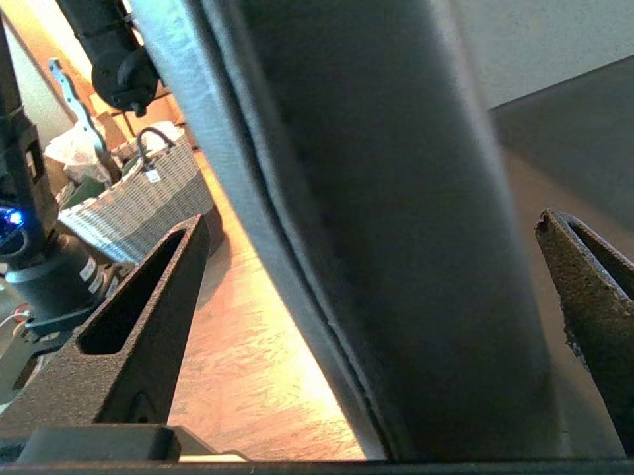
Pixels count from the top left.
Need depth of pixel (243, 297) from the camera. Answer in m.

1.212 m or so.

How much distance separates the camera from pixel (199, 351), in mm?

About 1091 mm.

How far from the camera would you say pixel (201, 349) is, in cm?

Its depth is about 109.4 cm.

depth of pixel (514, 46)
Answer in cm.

I'd say 56.2 cm.

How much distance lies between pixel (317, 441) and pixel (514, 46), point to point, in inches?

Around 28.9 in, point to point.

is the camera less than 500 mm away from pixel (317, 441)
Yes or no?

No

